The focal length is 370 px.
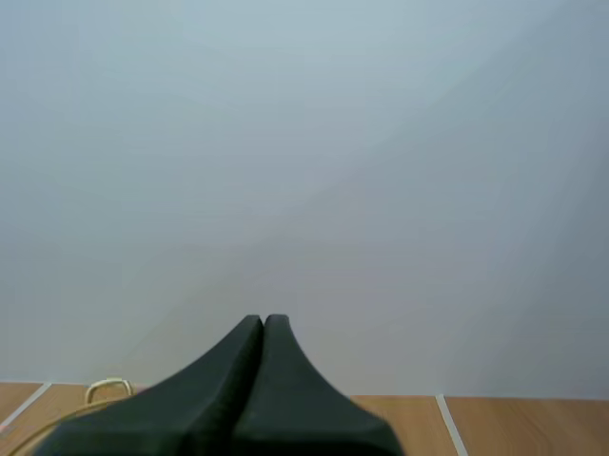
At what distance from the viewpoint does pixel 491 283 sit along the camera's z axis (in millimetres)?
493

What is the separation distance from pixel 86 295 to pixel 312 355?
346 mm

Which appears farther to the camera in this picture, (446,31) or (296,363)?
(446,31)

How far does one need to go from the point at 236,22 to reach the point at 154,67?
114mm

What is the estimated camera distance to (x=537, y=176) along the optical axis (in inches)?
17.72

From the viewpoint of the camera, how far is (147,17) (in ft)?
1.402

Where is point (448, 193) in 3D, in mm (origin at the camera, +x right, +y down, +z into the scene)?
(178, -49, 463)

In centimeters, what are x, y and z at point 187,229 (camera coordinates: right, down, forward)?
(-16.1, -0.3, 50.0)

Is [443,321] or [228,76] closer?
[228,76]

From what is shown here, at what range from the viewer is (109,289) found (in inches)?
21.06

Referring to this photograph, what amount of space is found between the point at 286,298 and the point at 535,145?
37.1 centimetres

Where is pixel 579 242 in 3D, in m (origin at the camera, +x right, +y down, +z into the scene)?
(0.353, 0.014, 0.471)

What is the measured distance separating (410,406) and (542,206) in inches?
12.77

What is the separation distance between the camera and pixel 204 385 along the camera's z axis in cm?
6.9

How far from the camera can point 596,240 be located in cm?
46.9

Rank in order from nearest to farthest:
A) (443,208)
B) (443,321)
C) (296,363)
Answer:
(296,363)
(443,208)
(443,321)

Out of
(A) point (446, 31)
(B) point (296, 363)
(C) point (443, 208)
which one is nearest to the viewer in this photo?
(B) point (296, 363)

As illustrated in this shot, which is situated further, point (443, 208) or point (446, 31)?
point (443, 208)

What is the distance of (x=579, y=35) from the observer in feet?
1.331

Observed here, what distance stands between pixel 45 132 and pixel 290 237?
13.74 inches

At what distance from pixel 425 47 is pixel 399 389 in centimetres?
46.4

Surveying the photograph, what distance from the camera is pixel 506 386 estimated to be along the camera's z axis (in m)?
0.532

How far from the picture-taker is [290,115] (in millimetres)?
449
